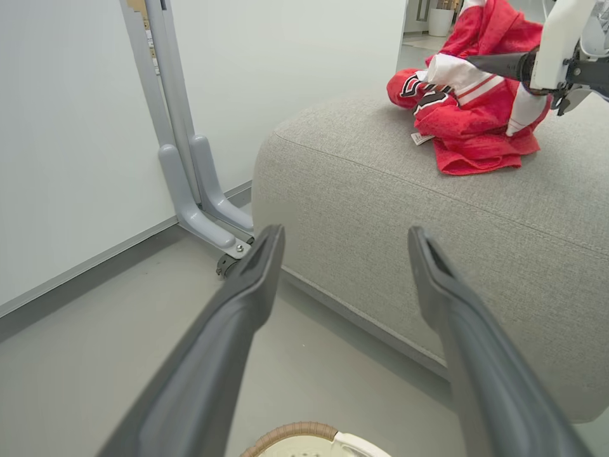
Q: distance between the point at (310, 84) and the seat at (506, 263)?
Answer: about 75.7 cm
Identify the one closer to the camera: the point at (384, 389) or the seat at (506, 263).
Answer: the seat at (506, 263)
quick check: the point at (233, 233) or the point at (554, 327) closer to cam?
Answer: the point at (554, 327)
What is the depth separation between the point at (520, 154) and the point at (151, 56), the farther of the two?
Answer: about 23.5 cm
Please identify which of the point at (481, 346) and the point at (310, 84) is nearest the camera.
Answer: the point at (481, 346)
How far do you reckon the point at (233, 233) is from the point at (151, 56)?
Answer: about 35.5 cm
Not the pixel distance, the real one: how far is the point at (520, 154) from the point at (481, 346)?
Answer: about 33.5 cm
